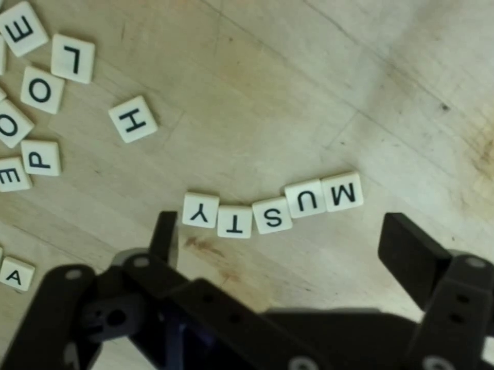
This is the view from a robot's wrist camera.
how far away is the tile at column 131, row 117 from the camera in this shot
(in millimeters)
The tile at column 131, row 117 sits about 186 mm away.
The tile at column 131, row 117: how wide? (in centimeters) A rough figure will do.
Around 2 cm across.
